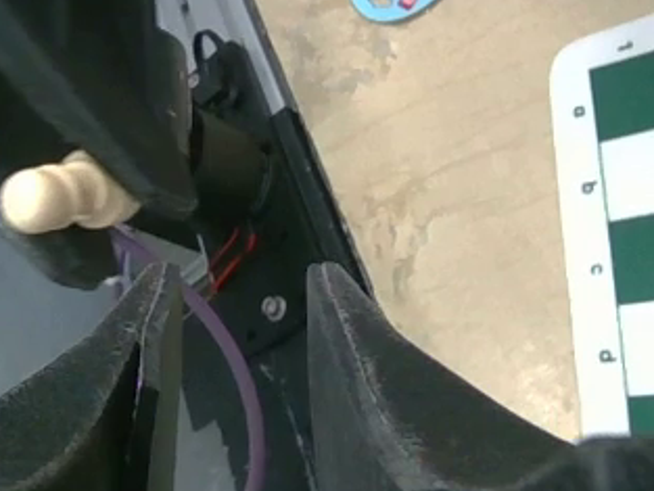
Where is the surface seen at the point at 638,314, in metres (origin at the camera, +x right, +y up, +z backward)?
(0.126, -0.027, -0.384)

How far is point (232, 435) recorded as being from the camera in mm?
492

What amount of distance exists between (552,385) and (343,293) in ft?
0.959

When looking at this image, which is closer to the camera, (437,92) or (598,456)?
(598,456)

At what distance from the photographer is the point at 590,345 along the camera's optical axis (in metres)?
0.393

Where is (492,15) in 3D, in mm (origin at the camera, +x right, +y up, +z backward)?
(83, 118, -466)

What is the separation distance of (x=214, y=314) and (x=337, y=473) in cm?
39.0

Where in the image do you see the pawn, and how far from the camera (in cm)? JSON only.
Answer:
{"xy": [63, 195], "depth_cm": 15.5}

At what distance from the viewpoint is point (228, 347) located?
49.4cm

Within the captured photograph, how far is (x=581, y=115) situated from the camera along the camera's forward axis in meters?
0.420

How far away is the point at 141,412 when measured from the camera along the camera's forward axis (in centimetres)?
9.2

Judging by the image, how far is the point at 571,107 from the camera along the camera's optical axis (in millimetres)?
425

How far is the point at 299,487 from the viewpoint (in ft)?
1.493

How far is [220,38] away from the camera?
58.8 cm

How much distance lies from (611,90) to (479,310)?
115 millimetres

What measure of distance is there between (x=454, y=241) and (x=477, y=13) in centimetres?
12.2

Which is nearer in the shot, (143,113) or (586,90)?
(143,113)

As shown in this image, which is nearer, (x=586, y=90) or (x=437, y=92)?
(x=586, y=90)
